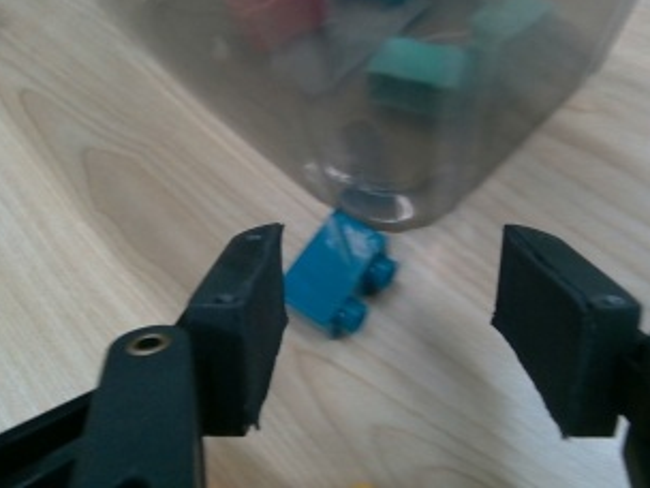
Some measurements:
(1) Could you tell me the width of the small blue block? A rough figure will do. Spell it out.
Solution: twenty-four millimetres
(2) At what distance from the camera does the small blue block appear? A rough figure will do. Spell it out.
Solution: one hundred thirty millimetres
